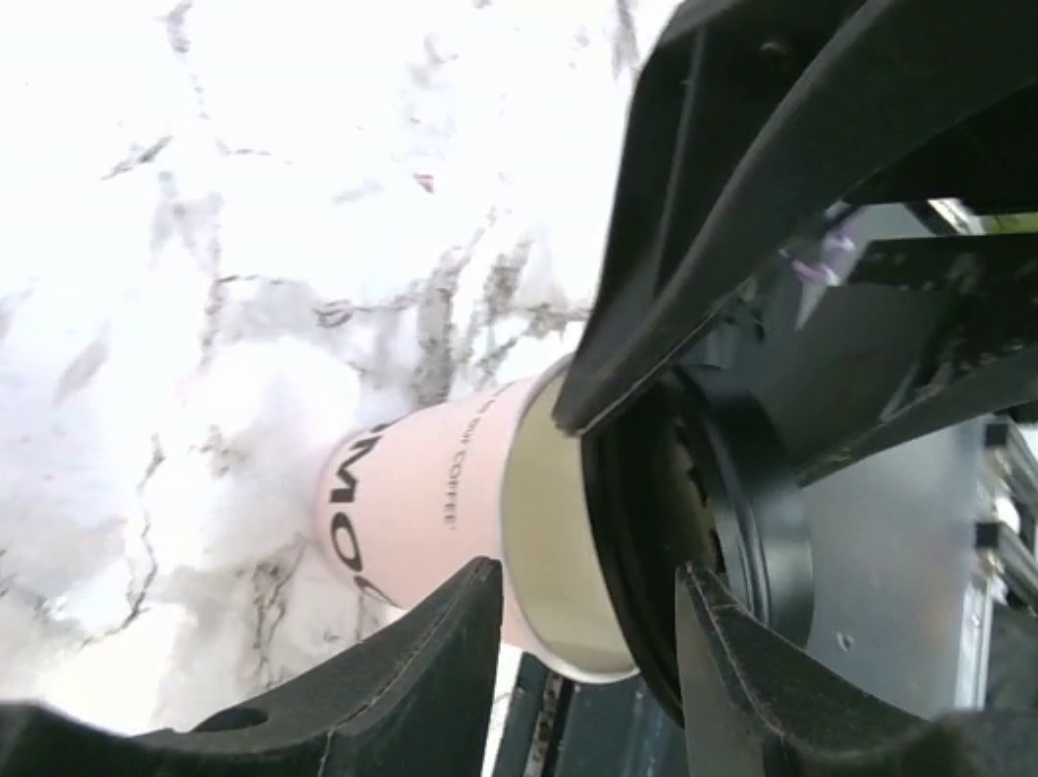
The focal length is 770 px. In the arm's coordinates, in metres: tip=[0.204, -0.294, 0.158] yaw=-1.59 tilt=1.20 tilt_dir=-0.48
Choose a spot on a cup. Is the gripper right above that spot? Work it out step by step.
Cup: at (477, 475)
Where the gripper would land: (265, 573)
Offset right in the image ≈ 0.006 m
Offset up in the image ≈ 0.023 m
Image right, in the arm's axes = (cos(yaw), sin(yaw)) = (cos(-1.59), sin(-1.59)) = (-0.019, -1.000)
Image up, in the arm's axes = (-sin(yaw), cos(yaw)) = (1.000, -0.019)
Move = offset right * image right + offset up * image up = 0.006 * (-0.019, -1.000) + 0.023 * (1.000, -0.019) = (0.023, -0.006) m
New position = tip + move = (0.204, -0.294) + (0.023, -0.006) = (0.227, -0.300) m
Length of the move = sqrt(0.023^2 + (-0.006)^2) = 0.024 m
Lined up (within 0.02 m)? 0.024 >= 0.02, so no
